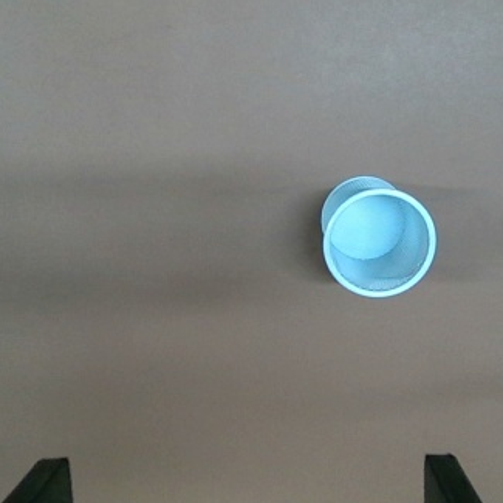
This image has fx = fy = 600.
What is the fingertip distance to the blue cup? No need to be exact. 427 millimeters.
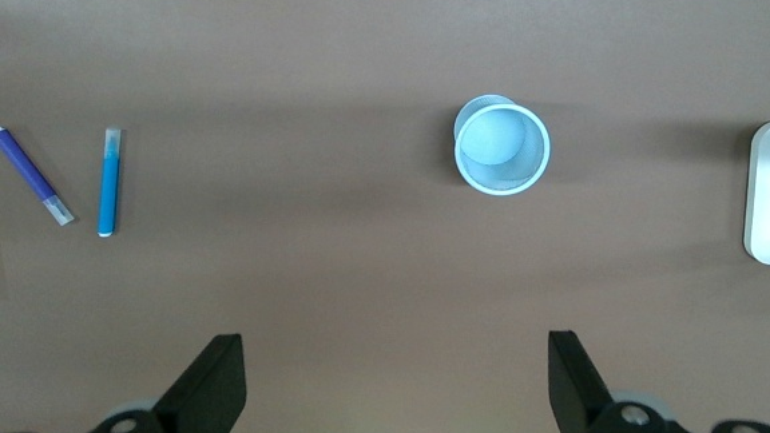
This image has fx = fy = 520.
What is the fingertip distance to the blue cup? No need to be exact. 437 millimeters.
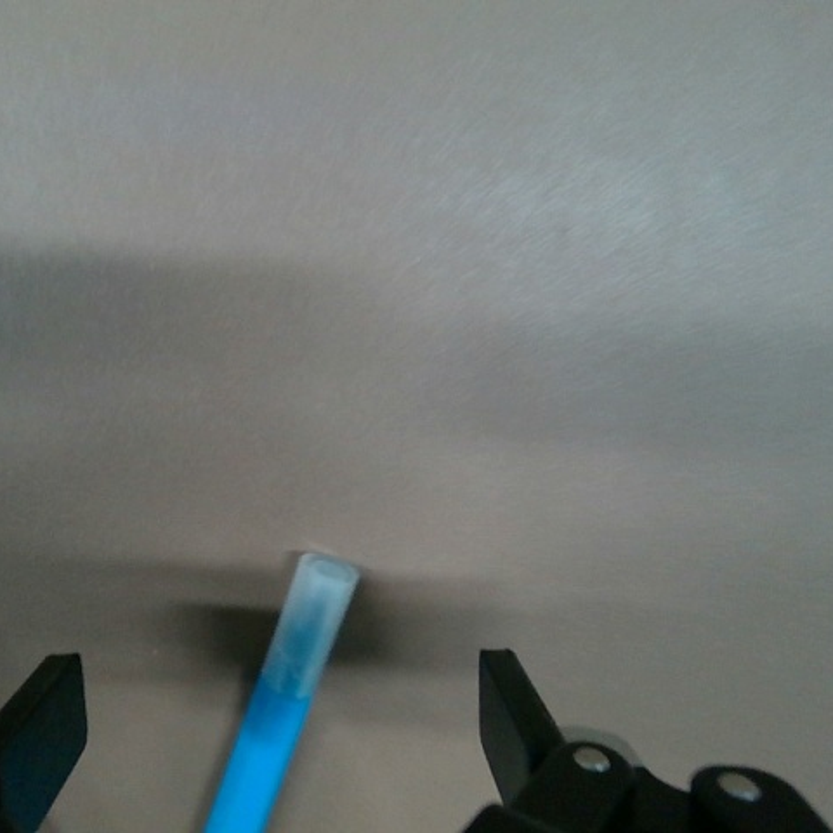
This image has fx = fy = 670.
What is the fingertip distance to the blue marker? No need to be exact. 13 millimeters.
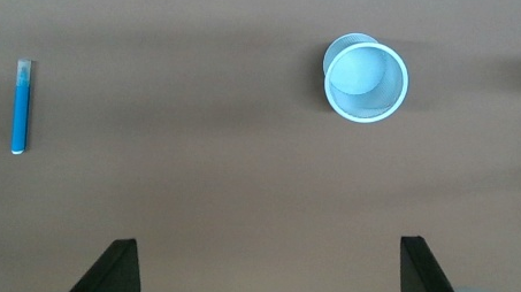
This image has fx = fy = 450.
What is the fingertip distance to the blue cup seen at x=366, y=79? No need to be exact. 429 millimeters.
